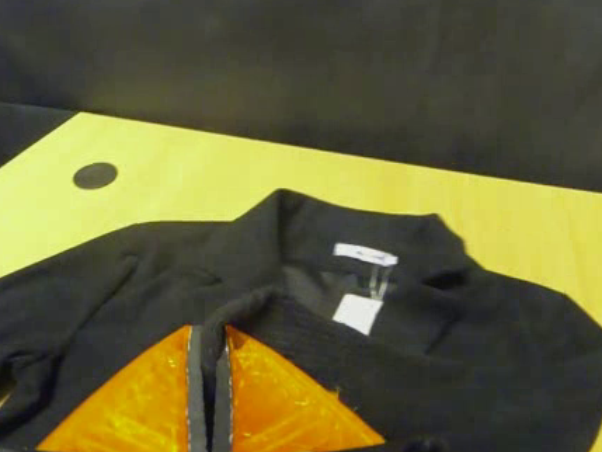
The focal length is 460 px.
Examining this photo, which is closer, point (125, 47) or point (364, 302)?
point (364, 302)

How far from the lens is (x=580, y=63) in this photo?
1.517 ft

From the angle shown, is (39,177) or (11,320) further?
(39,177)

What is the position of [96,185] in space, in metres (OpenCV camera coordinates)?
(-0.233, -0.051, 0.493)

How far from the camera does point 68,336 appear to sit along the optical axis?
0.305 meters

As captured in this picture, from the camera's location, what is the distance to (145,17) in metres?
0.536

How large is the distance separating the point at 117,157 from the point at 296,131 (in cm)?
24.5

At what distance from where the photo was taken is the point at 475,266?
0.383 meters

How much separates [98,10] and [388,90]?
0.416 metres

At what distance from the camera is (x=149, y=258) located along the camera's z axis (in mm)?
383

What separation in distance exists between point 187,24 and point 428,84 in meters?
0.322

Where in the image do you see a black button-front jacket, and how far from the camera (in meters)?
[498, 383], 0.299 meters

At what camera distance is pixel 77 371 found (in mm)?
285

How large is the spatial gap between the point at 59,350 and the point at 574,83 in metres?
0.626

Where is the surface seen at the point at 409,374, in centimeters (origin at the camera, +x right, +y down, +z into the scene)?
(8.0, 11.7, 30.4)

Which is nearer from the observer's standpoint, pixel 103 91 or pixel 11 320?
pixel 11 320

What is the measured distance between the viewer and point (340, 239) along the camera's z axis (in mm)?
419

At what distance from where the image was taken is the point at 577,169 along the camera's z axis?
21.82 inches
